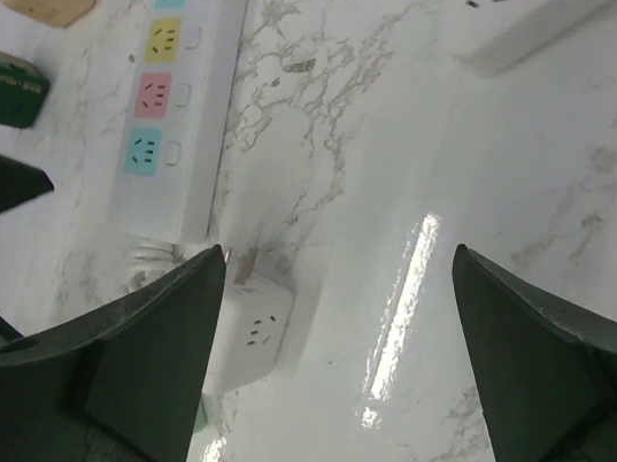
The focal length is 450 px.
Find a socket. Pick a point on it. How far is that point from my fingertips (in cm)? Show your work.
Where the fingertips would meet: at (338, 259), depth: about 14.9 cm
Socket: at (145, 140), depth: about 32.6 cm
Forward = object depth - fingertip depth = 32.6 - 14.9 = 17.7 cm
Right of the fingertips: about -14.3 cm
Down from the fingertips: about -6.1 cm
Distance = sqrt(forward^2 + right^2 + down^2) = sqrt(17.7^2 + (-14.3)^2 + (-6.1)^2) = 23.6 cm
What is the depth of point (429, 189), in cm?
25.5
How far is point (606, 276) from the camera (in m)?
0.210
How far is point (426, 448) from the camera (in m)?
0.239
